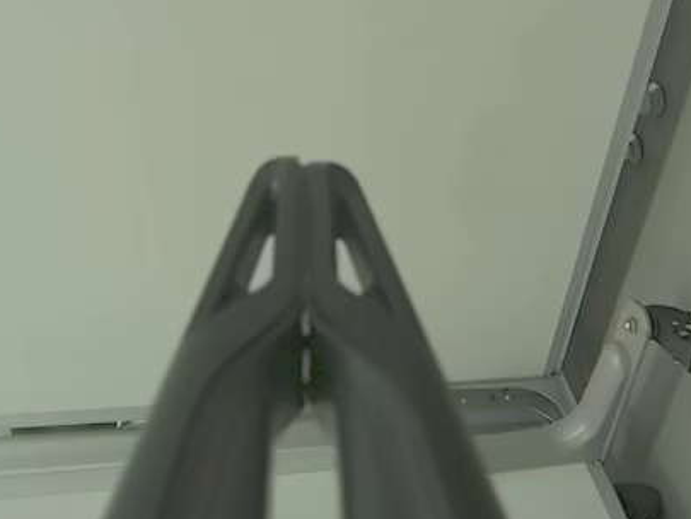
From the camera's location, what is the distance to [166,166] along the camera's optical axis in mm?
784

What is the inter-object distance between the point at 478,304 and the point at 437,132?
0.25 meters

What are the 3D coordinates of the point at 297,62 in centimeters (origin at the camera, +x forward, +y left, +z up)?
(73.5, 4.2, 17.6)

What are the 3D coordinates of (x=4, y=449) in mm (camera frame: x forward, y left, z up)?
(919, 367, -204)

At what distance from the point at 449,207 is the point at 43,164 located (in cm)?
40.7

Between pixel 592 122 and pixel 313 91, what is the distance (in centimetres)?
28.1

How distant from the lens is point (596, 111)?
2.703ft

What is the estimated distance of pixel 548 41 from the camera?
29.96 inches

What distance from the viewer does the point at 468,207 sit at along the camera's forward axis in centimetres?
88.2

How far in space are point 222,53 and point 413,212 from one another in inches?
10.67

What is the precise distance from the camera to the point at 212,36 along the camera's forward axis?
0.70m

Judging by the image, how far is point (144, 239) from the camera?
0.84m

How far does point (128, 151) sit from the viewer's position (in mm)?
766

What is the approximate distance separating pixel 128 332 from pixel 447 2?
487mm

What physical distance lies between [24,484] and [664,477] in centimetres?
67.6

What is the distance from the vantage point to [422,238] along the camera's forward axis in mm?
900

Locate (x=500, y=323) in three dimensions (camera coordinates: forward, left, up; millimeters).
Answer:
(1006, -176, -70)

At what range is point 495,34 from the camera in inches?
29.43
